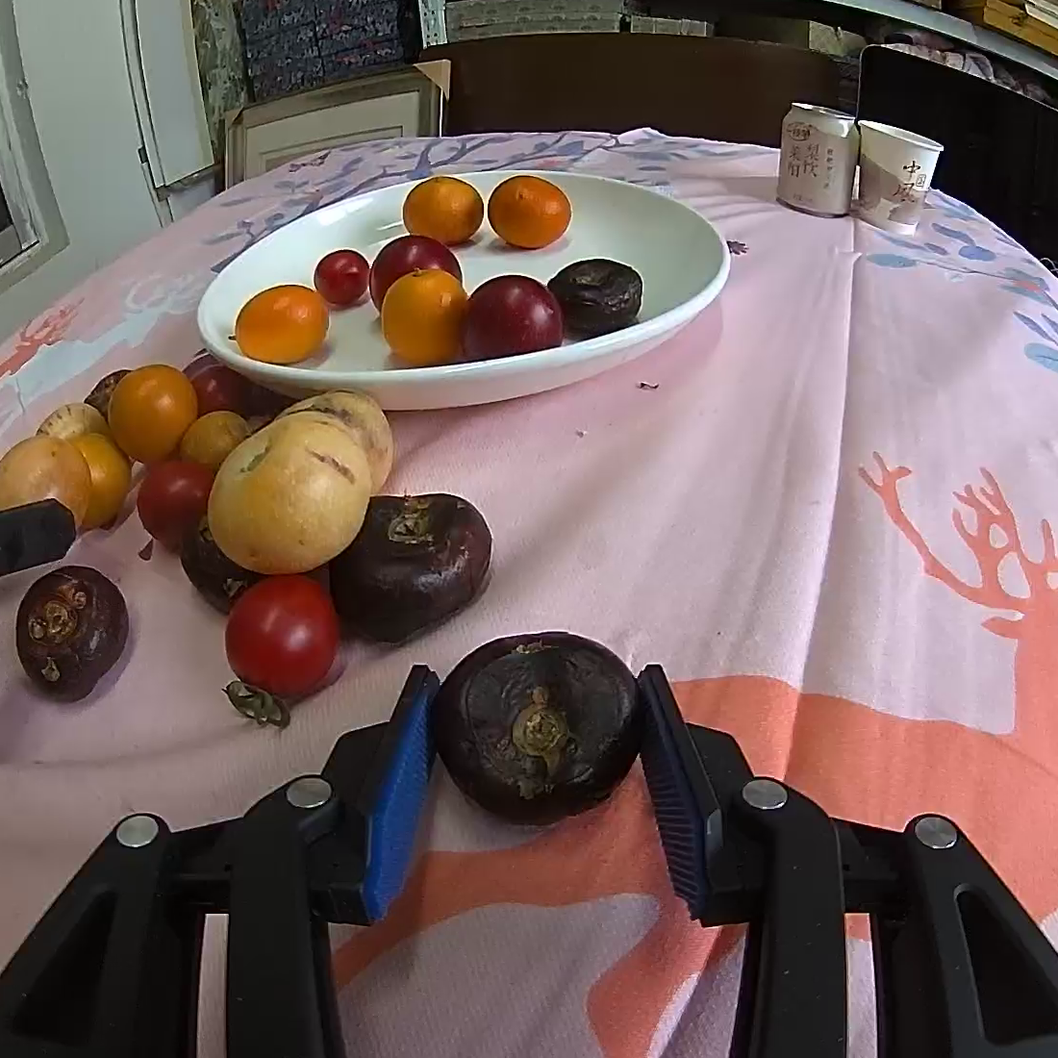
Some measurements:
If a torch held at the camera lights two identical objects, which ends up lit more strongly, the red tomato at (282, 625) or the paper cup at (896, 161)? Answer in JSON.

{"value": "the red tomato"}

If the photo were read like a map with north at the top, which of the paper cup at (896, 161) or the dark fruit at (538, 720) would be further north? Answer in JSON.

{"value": "the paper cup"}

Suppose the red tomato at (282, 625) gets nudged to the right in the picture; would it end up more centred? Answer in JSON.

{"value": "yes"}

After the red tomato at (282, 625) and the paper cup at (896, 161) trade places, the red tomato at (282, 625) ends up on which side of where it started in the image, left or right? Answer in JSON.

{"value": "right"}

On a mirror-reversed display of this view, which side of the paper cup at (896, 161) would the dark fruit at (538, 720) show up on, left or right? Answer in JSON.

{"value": "right"}

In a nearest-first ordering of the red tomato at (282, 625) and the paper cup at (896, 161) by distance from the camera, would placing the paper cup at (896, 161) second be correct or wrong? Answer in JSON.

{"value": "correct"}

